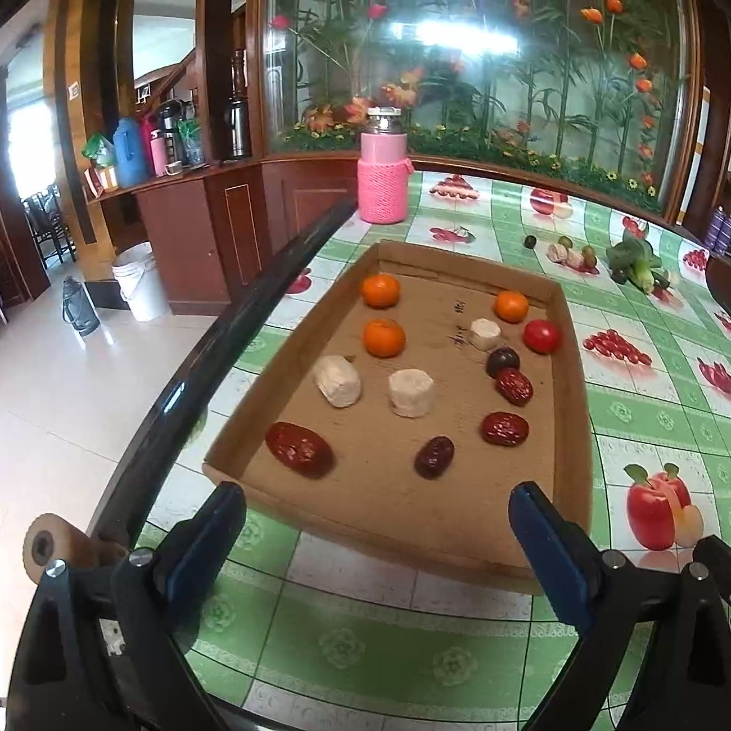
[INFO] the orange at <382, 336> grip opening: 0.033 meters.
[INFO] the tomato at <542, 336> distance from viewpoint: 0.273 meters.
[INFO] line length the tomato at <542, 336> to the orange at <382, 336>: 0.140 meters.
